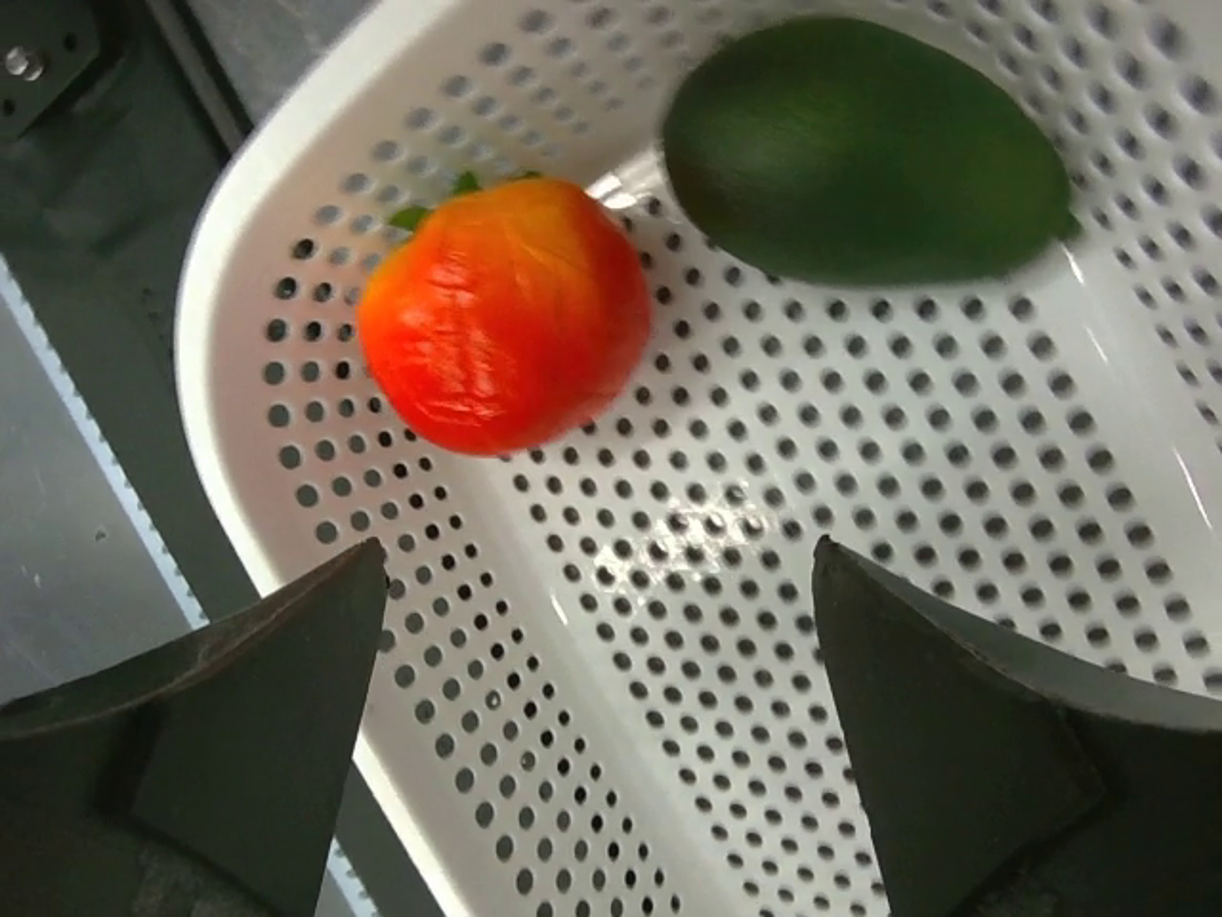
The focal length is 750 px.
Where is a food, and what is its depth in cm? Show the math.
Position in the image: (842, 153)
Endpoints: (665, 150), (1054, 150)
Apparent span = 1054 - 665 = 389 px
True span ≈ 8.8 cm
Distance = focal length × true span / apparent span = 750 × 8.8 / 389 = 17.0 cm
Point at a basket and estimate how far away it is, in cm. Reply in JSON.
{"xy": [600, 734], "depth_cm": 26.5}
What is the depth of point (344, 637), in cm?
12.5
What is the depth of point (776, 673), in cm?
24.6
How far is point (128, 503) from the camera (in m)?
0.32
